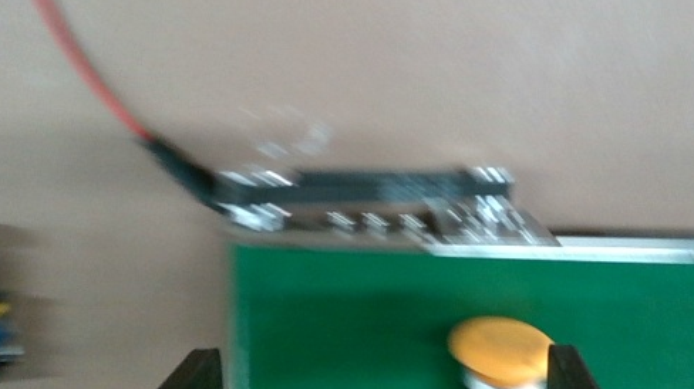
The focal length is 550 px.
Input: Suppose you drive the end effector forward by 10 cm. Would you still come up short of the yellow-capped push-button? True or false?
Output: False
Input: hmm, the yellow-capped push-button... left of my hand or right?
Output: right
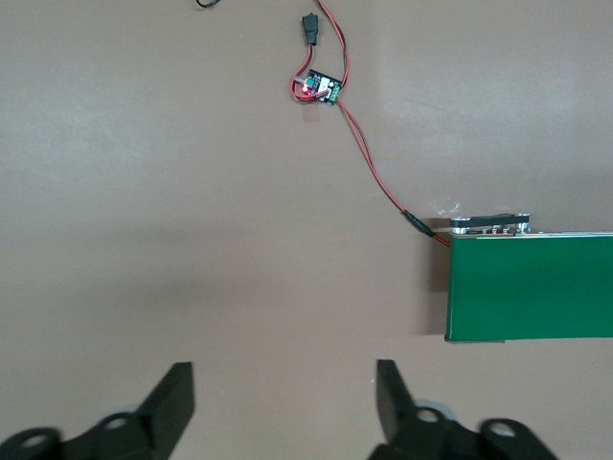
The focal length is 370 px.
Input: Suppose you drive the end effector forward by 30 cm. Would you still come up short of the small circuit board seen at (318, 88)? True or false?
Output: True
Input: hmm, the small circuit board seen at (318, 88)... left of my hand or right?
Output: right
